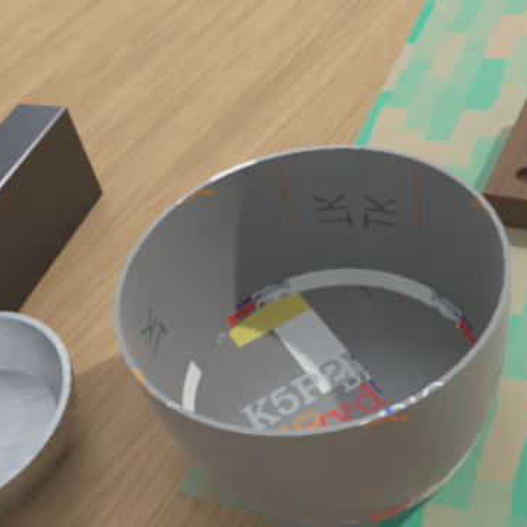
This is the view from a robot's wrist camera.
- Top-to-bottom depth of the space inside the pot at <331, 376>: 6.2 centimetres
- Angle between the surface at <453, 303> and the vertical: 16 degrees
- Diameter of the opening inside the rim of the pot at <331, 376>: 11.9 centimetres
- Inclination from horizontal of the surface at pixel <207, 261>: 84 degrees
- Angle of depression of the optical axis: 43 degrees
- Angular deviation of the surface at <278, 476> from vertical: 4 degrees
